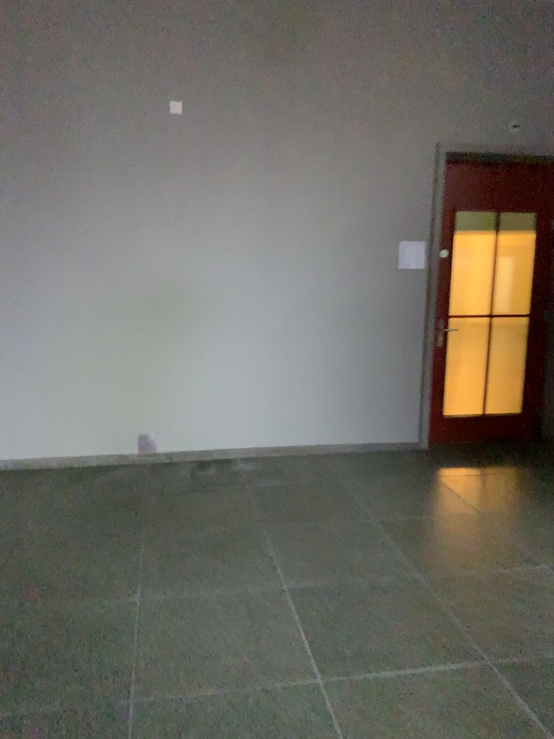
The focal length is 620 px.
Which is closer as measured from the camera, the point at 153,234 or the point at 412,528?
the point at 412,528

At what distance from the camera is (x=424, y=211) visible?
4.84 meters

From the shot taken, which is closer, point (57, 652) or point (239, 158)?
point (57, 652)

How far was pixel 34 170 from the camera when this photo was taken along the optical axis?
4.30 metres

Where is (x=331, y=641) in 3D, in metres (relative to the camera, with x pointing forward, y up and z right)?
(2.52, -1.14, 0.23)

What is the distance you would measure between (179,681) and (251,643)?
0.34 m

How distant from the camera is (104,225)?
444cm

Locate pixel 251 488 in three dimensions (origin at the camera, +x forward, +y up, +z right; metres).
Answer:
(4.22, -0.87, -0.17)

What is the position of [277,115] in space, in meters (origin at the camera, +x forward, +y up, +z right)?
(4.53, 1.81, 0.01)

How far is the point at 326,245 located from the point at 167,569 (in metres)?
2.72

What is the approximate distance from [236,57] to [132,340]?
218 cm

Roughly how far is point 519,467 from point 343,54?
335cm

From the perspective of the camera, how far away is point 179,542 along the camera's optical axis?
3.38m

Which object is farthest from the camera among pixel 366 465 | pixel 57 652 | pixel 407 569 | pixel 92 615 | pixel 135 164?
pixel 366 465

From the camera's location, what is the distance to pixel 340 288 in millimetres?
4828

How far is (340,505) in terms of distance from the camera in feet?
12.9

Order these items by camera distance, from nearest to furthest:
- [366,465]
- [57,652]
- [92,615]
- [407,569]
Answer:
[57,652], [92,615], [407,569], [366,465]

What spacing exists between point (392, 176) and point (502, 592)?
10.3ft

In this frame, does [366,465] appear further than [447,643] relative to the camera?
Yes

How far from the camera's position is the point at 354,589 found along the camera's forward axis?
292 centimetres

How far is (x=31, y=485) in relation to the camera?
4.22 meters

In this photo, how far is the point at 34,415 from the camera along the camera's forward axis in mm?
4578

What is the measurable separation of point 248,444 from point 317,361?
864 millimetres
